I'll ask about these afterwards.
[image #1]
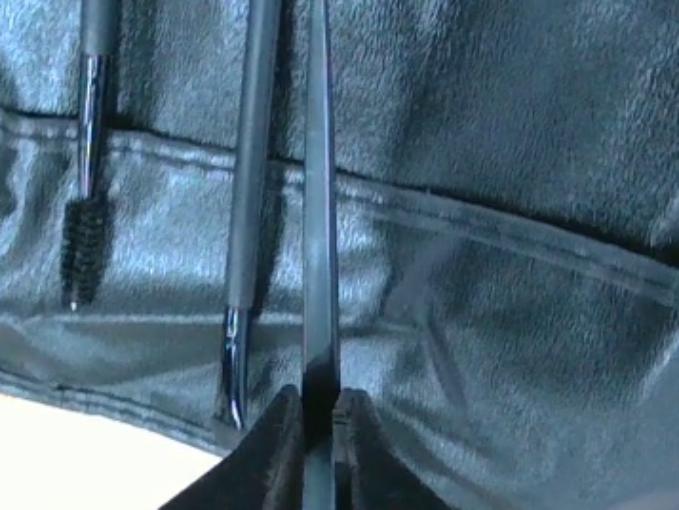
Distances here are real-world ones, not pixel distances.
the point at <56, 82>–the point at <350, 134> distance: 61 millimeters.
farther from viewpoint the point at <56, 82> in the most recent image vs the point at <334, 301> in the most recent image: The point at <56, 82> in the most recent image.
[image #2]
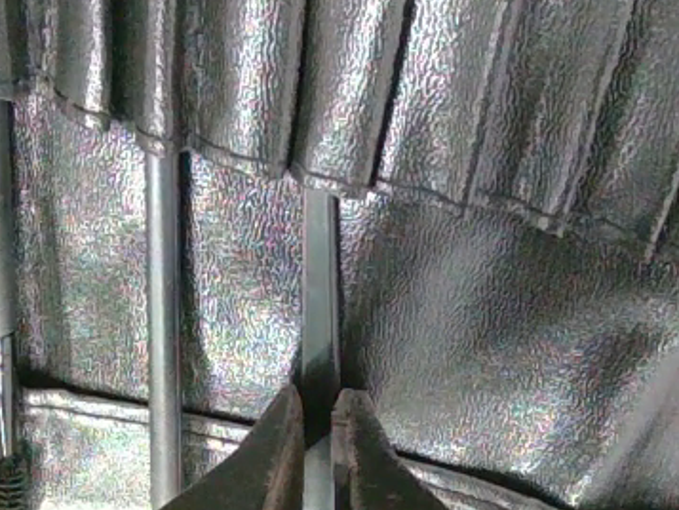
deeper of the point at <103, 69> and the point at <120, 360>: The point at <120, 360>.
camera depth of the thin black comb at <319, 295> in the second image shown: 134 millimeters.
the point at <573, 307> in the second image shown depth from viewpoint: 131 millimeters.
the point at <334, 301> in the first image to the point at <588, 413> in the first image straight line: 78 millimeters.
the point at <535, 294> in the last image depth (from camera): 131 millimeters.
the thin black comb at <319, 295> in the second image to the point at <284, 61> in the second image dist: 39 millimeters.
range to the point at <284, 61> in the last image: 114 millimeters.
